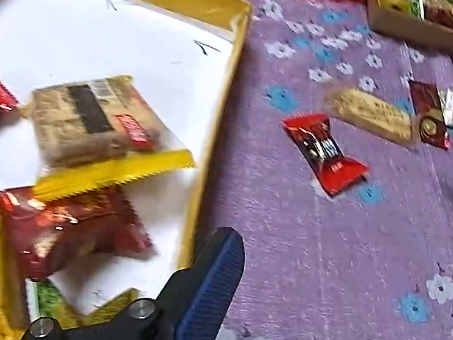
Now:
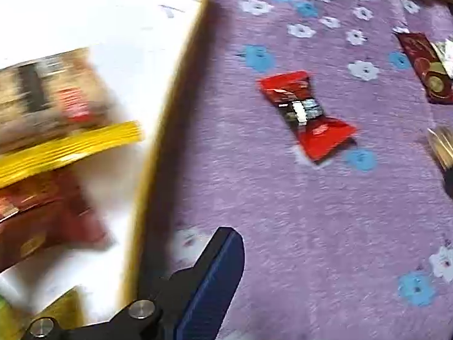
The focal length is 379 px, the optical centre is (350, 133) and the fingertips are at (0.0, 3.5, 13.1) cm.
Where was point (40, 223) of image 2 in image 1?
[92, 232]
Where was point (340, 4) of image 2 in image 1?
[353, 52]
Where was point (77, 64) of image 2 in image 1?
[126, 91]
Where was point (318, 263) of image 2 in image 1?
[331, 282]
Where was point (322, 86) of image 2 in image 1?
[337, 127]
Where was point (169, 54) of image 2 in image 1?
[209, 90]
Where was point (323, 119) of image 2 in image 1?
[339, 158]
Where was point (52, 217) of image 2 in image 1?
[102, 228]
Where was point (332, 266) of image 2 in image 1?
[343, 285]
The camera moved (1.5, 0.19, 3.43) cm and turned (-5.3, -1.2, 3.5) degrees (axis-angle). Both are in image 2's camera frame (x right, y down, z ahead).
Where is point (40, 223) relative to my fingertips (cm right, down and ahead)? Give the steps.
Match in image 1: (92, 232)
Lens distortion: too large to triangulate
Depth by eye ≈ 11.1 cm
Right of the camera ≈ -12.5 cm
Down from the camera ≈ 3.7 cm
From the fingertips = (right, down, depth) - fingertips = (-12.5, 3.7, 11.1) - (0.0, 3.5, 13.1) = (-12.5, 0.2, -2.0) cm
Is that point where the fingertips would close? no
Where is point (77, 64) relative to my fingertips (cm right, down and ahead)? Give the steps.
Match in image 1: (126, 91)
Lens distortion: too large to triangulate
Depth by eye ≈ 16.0 cm
Right of the camera ≈ -14.5 cm
Down from the camera ≈ -3.6 cm
From the fingertips = (right, down, depth) - fingertips = (-14.5, -3.6, 16.0) - (0.0, 3.5, 13.1) = (-14.5, -7.1, 2.9) cm
Is that point where the fingertips would close? no
